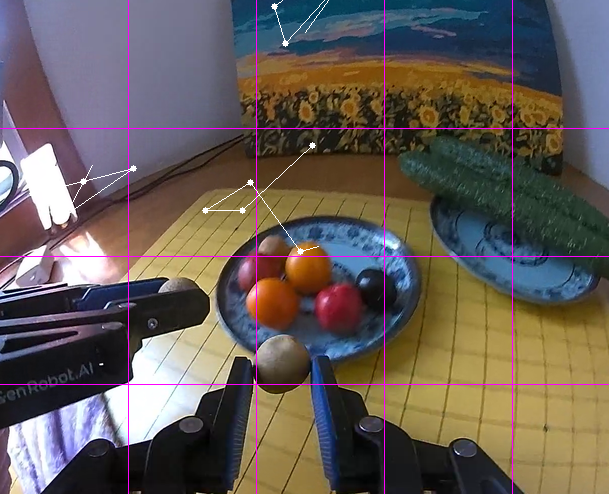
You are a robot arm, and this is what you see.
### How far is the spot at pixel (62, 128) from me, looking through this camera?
approximately 39.1 centimetres

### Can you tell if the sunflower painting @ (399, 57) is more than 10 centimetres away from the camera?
yes

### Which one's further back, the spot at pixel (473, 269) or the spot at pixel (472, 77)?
the spot at pixel (472, 77)

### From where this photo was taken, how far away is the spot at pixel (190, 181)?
approximately 44.8 centimetres

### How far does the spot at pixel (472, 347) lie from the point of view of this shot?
approximately 17.2 centimetres

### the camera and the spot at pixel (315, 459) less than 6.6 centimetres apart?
no

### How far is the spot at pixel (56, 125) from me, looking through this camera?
approximately 37.8 centimetres

